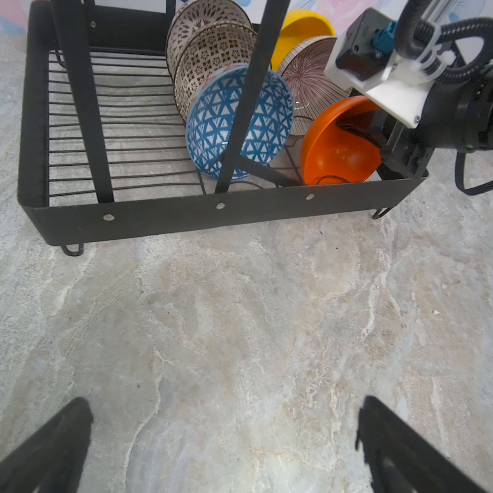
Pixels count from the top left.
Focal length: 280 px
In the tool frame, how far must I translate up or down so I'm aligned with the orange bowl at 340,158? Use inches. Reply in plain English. The gripper's vertical error to the orange bowl at 340,158, expressed in its own frame, is 1.4in up.
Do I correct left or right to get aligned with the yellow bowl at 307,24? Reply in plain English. To line up with the yellow bowl at 307,24, the gripper must shift right.
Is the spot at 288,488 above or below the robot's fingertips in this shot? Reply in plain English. In the shot, the spot at 288,488 is below the robot's fingertips.
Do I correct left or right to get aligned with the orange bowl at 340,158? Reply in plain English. To line up with the orange bowl at 340,158, the gripper must shift right.
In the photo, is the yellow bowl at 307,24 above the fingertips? Yes.
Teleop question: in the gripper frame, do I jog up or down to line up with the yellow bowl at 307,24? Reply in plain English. In the gripper frame, the vertical direction toward the yellow bowl at 307,24 is up.
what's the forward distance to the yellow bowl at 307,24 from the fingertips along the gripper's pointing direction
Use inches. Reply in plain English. The axial distance from the jaws to the yellow bowl at 307,24 is 15.0in.
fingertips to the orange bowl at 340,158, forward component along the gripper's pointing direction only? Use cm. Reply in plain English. Measured along the approach axis, the fingertips are short of the orange bowl at 340,158 by 27.1cm.
